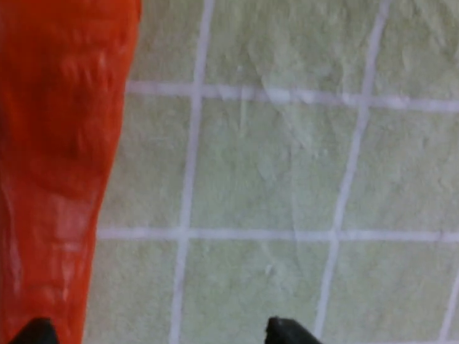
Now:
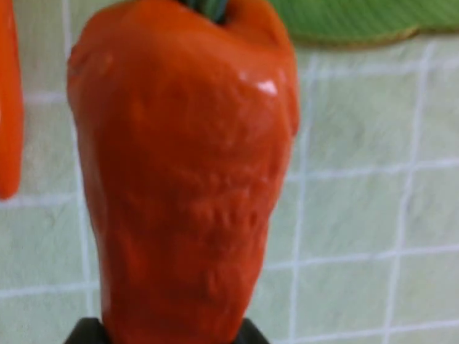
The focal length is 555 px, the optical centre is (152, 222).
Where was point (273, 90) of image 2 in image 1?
moved
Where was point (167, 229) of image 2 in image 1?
moved
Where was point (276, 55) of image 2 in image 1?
moved
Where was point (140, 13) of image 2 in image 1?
moved
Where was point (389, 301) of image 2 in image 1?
[444, 306]
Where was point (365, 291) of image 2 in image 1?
[418, 288]
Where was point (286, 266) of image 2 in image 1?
[318, 239]
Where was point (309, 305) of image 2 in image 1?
[339, 302]
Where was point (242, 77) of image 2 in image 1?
moved
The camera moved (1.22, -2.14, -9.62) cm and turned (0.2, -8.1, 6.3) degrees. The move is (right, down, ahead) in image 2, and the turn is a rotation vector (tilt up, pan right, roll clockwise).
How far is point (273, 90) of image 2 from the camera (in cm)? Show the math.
In image 1: it moved, so can't triangulate
Depth by eye: about 7.8 cm
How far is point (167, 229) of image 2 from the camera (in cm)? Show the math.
In image 1: it moved, so can't triangulate
Depth by eye: about 8.8 cm
